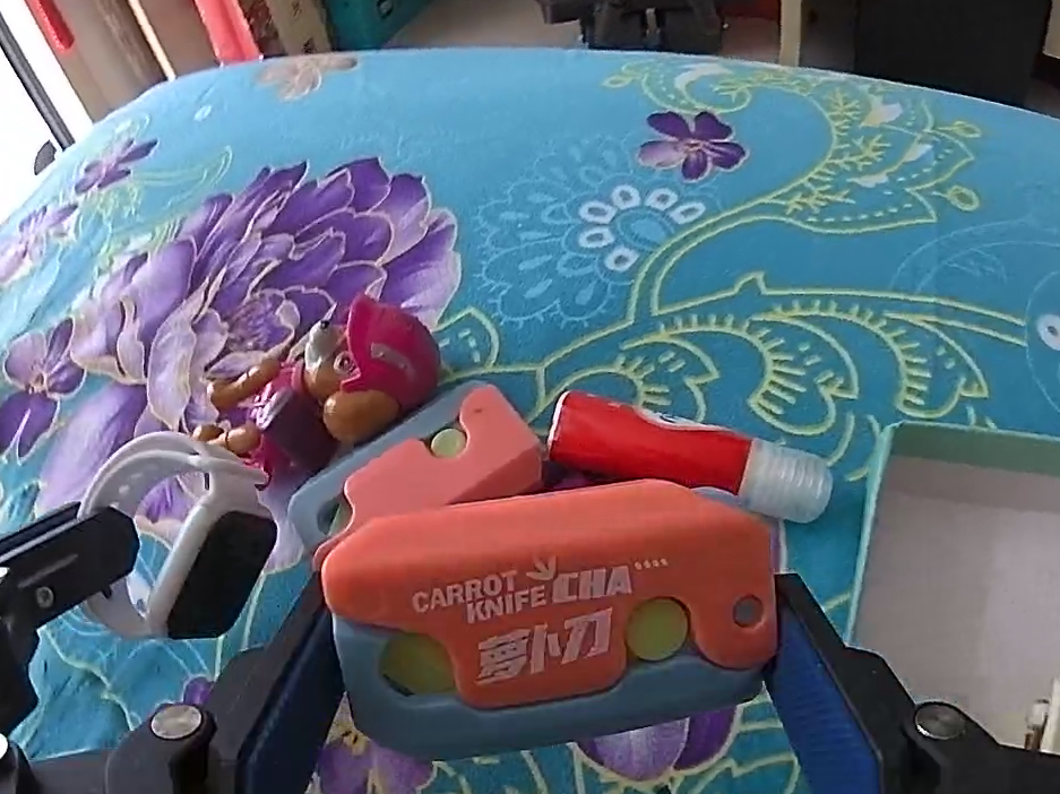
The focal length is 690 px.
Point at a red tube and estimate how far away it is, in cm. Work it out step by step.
Position in the image: (600, 436)
Opposite edges: (552, 424), (830, 494)
Size in the image = sqrt((830 - 552)**2 + (494 - 424)**2) = 287 px
Real size ~ 7.5 cm
Distance = focal length * real size / size in the image = 690 * 7.5 / 287 = 18.0 cm
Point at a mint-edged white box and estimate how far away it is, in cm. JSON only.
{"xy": [1008, 553], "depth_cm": 15.4}
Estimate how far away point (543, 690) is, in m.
0.097
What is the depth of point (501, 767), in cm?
15.2
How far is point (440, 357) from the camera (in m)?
0.228
